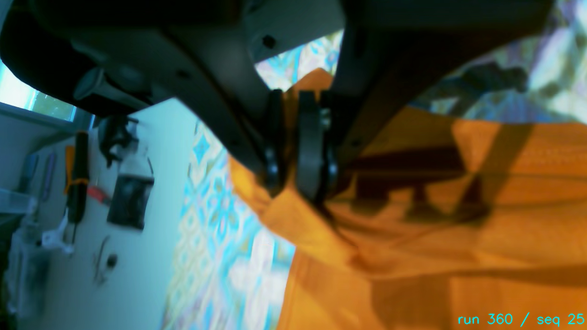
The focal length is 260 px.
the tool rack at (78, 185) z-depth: 55.6 cm.
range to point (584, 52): 12.9 cm.
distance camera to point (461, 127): 13.8 cm.
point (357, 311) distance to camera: 15.8 cm.
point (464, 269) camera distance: 12.3 cm.
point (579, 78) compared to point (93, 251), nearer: Point (579, 78).
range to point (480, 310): 12.4 cm.
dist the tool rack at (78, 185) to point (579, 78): 74.5 cm.
